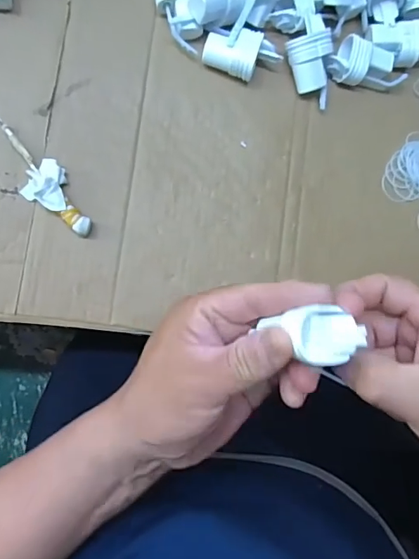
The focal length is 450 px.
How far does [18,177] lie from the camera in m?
0.345

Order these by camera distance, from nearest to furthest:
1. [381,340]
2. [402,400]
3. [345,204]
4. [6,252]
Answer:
1. [402,400]
2. [381,340]
3. [6,252]
4. [345,204]

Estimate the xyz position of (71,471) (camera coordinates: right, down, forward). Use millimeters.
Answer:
(-85, 118, 280)

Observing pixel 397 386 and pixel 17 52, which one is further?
pixel 17 52

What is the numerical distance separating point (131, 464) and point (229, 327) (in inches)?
4.00

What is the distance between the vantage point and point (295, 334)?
0.234 m

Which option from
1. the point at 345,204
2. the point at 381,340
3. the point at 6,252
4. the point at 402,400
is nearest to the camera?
the point at 402,400

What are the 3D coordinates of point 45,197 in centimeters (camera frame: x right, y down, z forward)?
(-12.4, -6.3, 33.5)

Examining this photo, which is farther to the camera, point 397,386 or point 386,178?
point 386,178

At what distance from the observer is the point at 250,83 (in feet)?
1.246

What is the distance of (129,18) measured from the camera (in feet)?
1.197

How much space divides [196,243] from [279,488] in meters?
0.203

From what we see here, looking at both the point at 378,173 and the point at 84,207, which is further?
the point at 378,173

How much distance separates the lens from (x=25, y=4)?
35.1 centimetres

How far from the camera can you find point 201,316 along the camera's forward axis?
26.4 centimetres

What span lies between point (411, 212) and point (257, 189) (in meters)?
0.140

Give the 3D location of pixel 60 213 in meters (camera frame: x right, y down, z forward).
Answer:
(-0.114, -0.051, 0.339)

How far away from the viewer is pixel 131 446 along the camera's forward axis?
0.262m

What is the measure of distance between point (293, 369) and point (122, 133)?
23.4 centimetres

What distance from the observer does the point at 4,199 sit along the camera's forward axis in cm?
34.2

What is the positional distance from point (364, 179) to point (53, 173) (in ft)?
0.860

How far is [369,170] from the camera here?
39.8 centimetres

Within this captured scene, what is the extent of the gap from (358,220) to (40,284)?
0.270 metres
